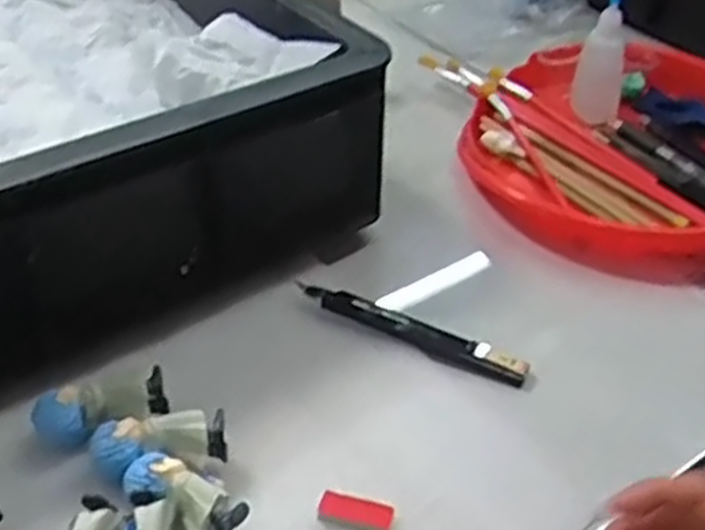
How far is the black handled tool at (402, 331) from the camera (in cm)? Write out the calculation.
Edges: (302, 292), (527, 375)
True span parallel to the image plane ≈ 13.5 cm
Span in the image = √((527 − 302)² + (375 − 292)²) = 240 px
Focal length ≈ 910 px
Distance = focal length × true span / span in the image = 910 × 13.5 / 240 = 51.2 cm
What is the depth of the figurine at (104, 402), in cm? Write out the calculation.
Edges: (32, 426), (165, 393)
True span parallel to the image plane ≈ 6.6 cm
Span in the image = √((165 − 32)² + (426 − 393)²) = 137 px
Distance = focal length × true span / span in the image = 910 × 6.6 / 137 = 43.8 cm
